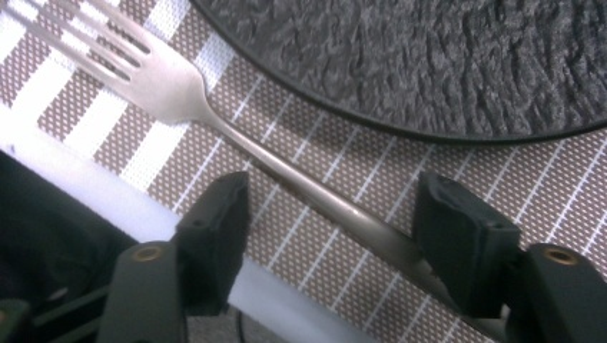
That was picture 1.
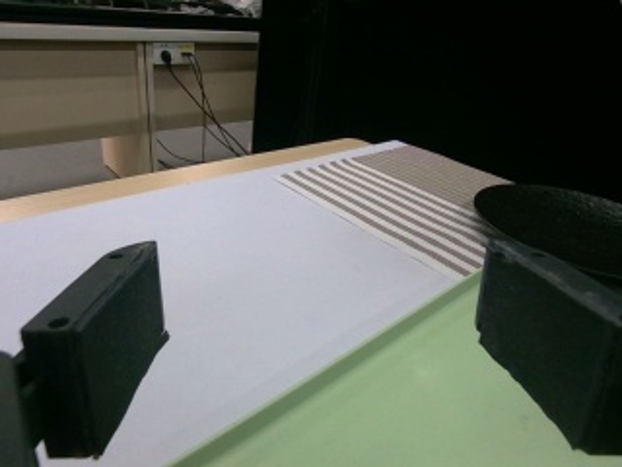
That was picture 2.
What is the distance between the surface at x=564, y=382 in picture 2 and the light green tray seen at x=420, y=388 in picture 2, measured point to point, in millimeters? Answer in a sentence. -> In the real scene, the surface at x=564, y=382 in picture 2 and the light green tray seen at x=420, y=388 in picture 2 are separated by 194 mm, point to point.
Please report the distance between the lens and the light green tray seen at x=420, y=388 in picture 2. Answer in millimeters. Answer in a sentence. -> In camera coordinates, the light green tray seen at x=420, y=388 in picture 2 has a depth of 260 mm.
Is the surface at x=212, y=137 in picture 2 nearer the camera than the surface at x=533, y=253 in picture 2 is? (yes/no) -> No.
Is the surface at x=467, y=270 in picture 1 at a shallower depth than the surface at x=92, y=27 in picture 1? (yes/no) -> Yes.
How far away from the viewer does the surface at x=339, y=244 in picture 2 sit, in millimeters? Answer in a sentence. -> Along the camera's viewing axis, the surface at x=339, y=244 in picture 2 is 410 mm out.
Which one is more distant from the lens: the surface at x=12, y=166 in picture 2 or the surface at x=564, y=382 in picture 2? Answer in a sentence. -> When the surface at x=12, y=166 in picture 2 and the surface at x=564, y=382 in picture 2 are compared by camera distance, the farther is the surface at x=12, y=166 in picture 2.
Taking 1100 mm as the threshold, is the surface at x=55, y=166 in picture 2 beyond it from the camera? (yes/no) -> Yes.
